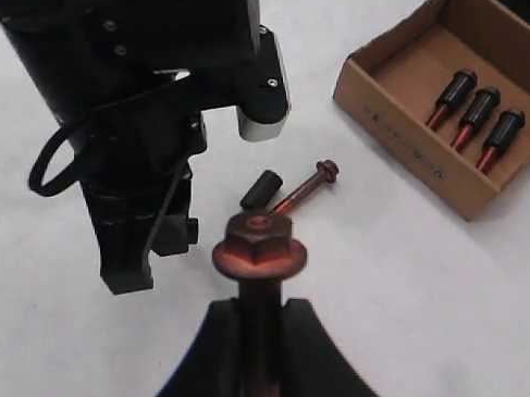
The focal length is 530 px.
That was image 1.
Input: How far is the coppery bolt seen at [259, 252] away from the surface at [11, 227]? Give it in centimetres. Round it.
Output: 35 cm
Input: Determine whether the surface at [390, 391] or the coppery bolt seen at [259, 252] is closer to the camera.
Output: the coppery bolt seen at [259, 252]
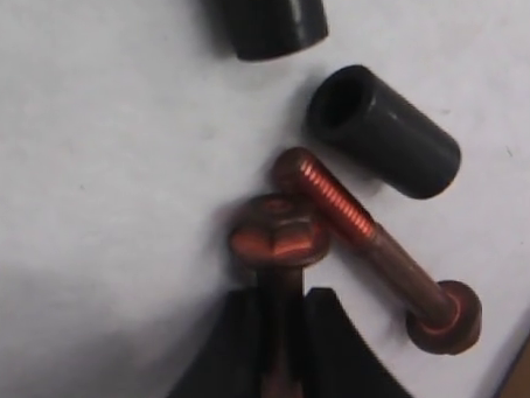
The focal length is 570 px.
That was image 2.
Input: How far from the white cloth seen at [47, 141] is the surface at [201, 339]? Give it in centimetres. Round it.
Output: 5 cm
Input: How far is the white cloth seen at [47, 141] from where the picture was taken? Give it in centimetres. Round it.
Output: 9 cm
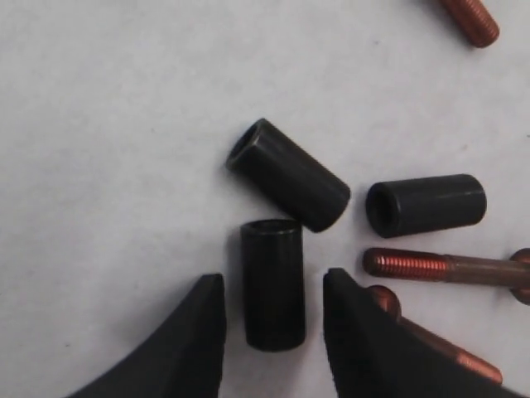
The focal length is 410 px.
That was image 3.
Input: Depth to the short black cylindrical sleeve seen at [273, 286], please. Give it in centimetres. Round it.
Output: 11 cm
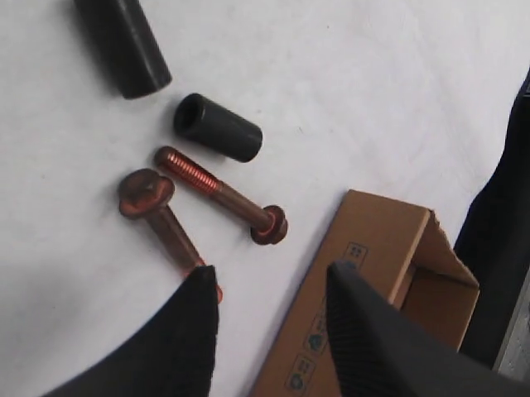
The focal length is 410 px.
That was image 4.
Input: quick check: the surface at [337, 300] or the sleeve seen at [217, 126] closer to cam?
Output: the surface at [337, 300]
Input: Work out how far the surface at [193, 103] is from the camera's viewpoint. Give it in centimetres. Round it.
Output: 15 cm
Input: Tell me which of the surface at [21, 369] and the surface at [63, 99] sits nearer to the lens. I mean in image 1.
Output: the surface at [63, 99]
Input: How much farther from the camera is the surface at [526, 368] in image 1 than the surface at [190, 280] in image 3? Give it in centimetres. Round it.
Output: 26 cm
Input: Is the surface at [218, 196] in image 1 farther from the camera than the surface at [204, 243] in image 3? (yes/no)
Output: yes
